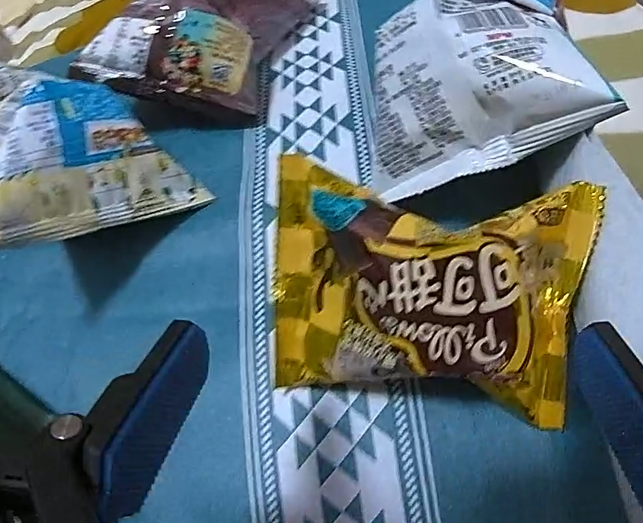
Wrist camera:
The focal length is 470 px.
- the brown packet near <196, 44> / the white bag near <486, 59> distance: 0.142 m
- the point at <303, 425> / the point at <311, 172> distance: 0.087 m
- the point at <604, 284> / the point at <8, 136> distance: 0.222 m
- the point at <395, 220> / the point at <36, 384> distance: 0.184 m
- the brown packet near <196, 44> depth value: 0.206 m
- additional distance the point at <36, 384> beyond the white bag near <486, 59>: 0.054 m
- distance camera to the point at <395, 220>: 0.127 m
- camera-to-point at <303, 425> distance: 0.161 m
